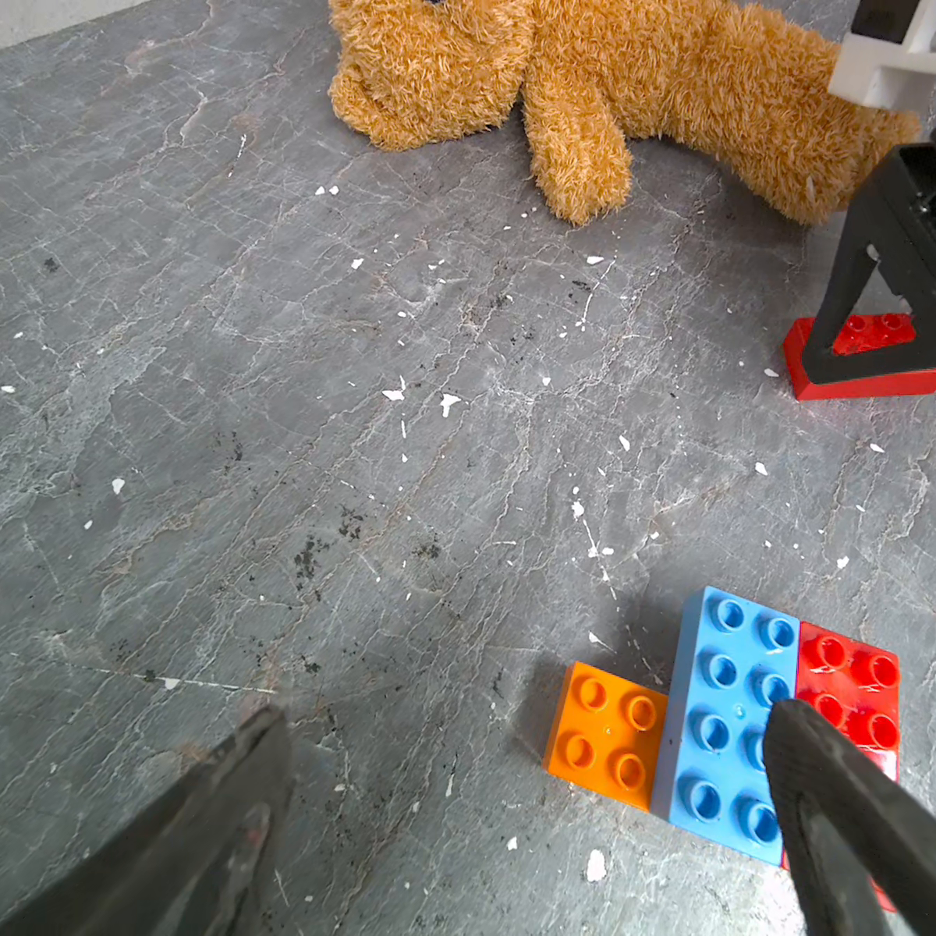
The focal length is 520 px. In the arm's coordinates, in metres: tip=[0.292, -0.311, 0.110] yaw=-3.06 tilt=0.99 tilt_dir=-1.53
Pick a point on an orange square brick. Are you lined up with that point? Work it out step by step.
Orange square brick: pixel (604, 736)
Going straight down, the gripper lands at: (515, 753)
Error right in the image ≈ 0.027 m
Error up in the image ≈ 0.004 m
Image right, in the arm's axes = (cos(yaw), sin(yaw)) = (cos(-3.06), sin(-3.06)) = (-0.997, -0.082)
Image up, in the arm's axes = (-sin(yaw), cos(yaw)) = (0.082, -0.997)
Move = error right × image right + error up × image up = 0.027 × (-0.997, -0.082) + 0.004 × (0.082, -0.997) = (-0.027, -0.006) m
New position = tip + move = (0.292, -0.311) + (-0.027, -0.006) = (0.265, -0.317) m
Distance to move = √((-0.027)² + (-0.006)²) = 0.028 m
Lined up (within 0.02 m)? 0.028 ≥ 0.02, so no
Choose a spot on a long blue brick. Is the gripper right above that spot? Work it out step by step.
Long blue brick: pixel (717, 714)
Going straight down, the gripper lands at: (515, 753)
Error right in the image ≈ 0.058 m
Error up in the image ≈ 0.009 m
Image right, in the arm's axes = (cos(yaw), sin(yaw)) = (cos(-3.06), sin(-3.06)) = (-0.997, -0.082)
Image up, in the arm's axes = (-sin(yaw), cos(yaw)) = (0.082, -0.997)
Move = error right × image right + error up × image up = 0.058 × (-0.997, -0.082) + 0.009 × (0.082, -0.997) = (-0.057, -0.014) m
New position = tip + move = (0.292, -0.311) + (-0.057, -0.014) = (0.235, -0.325) m
Distance to move = √((-0.057)² + (-0.014)²) = 0.059 m
Lined up (within 0.02 m)? 0.059 ≥ 0.02, so no
